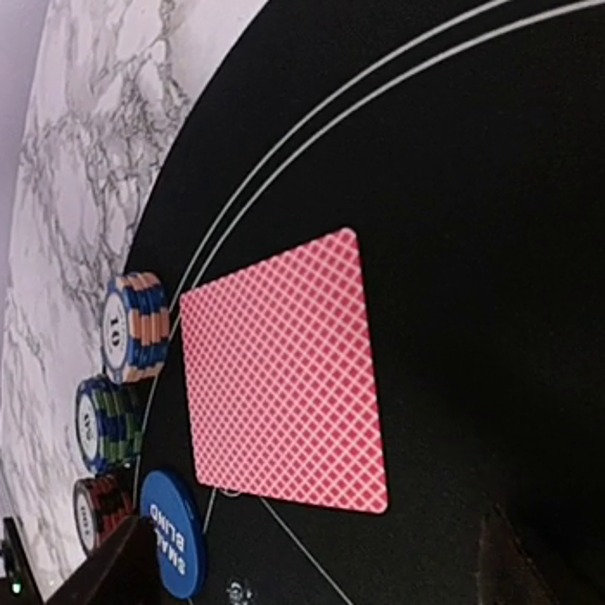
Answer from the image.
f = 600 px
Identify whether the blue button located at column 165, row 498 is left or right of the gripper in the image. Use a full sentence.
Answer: To bring the tool in line with the blue button located at column 165, row 498, nudge it left.
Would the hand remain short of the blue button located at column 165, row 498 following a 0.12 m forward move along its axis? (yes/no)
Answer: No
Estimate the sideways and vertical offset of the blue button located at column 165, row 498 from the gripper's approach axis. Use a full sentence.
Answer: The alignment correction needed for the blue button located at column 165, row 498 in the gripper frame is 0.054 m to the left and 0.079 m down.
